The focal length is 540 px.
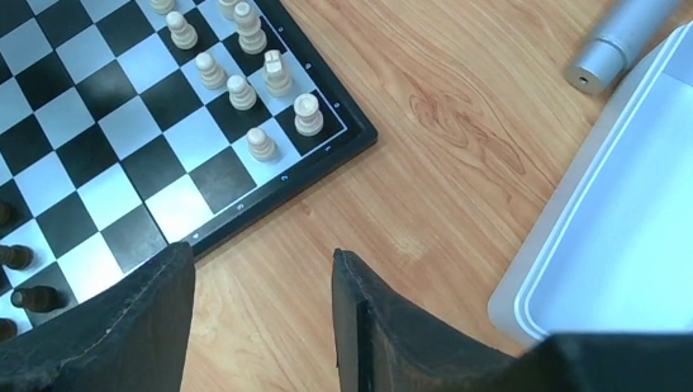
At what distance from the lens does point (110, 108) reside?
0.334 meters

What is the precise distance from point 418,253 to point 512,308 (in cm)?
7.0

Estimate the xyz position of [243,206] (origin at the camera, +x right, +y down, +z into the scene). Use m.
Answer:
(-0.062, 0.006, 0.322)

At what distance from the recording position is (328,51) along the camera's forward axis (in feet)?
1.183

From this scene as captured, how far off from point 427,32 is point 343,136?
0.312ft

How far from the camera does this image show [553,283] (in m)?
0.328

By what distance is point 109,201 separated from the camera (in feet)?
1.054

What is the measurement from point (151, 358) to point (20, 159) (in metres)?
0.292

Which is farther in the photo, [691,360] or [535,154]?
[535,154]

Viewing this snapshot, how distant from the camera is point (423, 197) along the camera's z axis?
340mm

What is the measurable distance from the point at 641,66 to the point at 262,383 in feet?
0.918

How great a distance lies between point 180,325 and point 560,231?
8.29 inches

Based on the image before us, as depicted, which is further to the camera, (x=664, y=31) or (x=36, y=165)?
(x=664, y=31)

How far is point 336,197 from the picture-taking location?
34.0 cm

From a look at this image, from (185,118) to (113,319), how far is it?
0.855ft

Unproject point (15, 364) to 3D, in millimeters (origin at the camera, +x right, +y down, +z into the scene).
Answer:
(-43, 22, 66)

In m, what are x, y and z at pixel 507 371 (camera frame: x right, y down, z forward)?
(0.012, 0.013, 0.042)

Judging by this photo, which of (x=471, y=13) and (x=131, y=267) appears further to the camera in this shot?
(x=471, y=13)

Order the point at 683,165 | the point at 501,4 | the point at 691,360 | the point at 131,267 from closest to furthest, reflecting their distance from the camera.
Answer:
the point at 691,360, the point at 131,267, the point at 683,165, the point at 501,4

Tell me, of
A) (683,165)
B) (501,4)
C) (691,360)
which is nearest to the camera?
(691,360)

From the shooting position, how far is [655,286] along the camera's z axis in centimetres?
32.9

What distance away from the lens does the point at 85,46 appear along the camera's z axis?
0.343m

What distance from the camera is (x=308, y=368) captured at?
0.318 m
